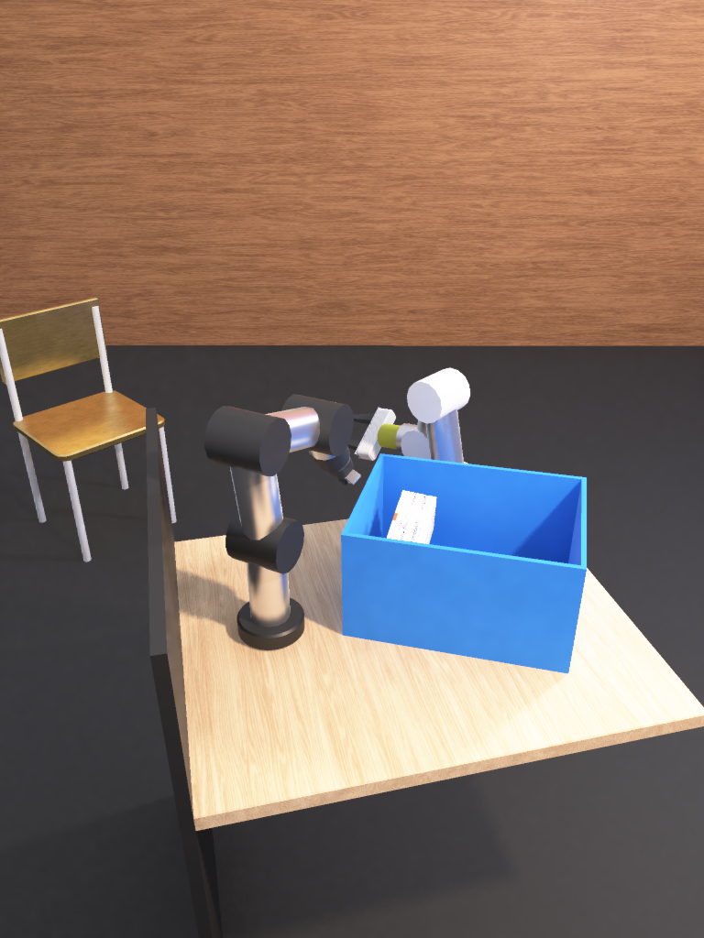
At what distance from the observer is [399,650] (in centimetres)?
139.3

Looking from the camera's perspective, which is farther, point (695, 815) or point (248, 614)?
point (695, 815)

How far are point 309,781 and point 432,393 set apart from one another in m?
0.771

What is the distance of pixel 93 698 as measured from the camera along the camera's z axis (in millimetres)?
2364

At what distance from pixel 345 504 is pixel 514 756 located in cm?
216.5

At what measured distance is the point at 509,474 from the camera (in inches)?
59.62

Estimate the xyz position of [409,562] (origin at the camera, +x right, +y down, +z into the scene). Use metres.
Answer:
(0.096, 0.157, 1.314)

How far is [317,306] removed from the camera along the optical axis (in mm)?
4882

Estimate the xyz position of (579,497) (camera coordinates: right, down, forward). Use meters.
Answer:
(0.427, 0.054, 1.470)

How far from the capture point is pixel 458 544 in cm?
162.1

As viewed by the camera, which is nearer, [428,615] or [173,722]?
[173,722]

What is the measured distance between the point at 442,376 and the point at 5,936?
5.114 ft

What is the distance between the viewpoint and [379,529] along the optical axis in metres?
1.612

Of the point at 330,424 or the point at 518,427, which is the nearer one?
the point at 330,424

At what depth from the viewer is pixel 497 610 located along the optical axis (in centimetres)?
131.5

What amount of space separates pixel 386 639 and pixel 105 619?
5.165ft

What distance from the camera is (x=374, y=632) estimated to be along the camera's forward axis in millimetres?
1407

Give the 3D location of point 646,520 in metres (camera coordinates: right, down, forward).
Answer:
(1.202, 0.211, 3.203)

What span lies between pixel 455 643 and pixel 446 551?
7.57 inches

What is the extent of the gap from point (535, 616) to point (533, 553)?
0.301 metres

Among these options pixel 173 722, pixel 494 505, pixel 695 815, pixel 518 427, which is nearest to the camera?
pixel 173 722

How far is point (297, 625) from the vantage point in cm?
140.4

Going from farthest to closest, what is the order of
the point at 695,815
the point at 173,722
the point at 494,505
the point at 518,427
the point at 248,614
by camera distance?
the point at 518,427 → the point at 695,815 → the point at 494,505 → the point at 248,614 → the point at 173,722
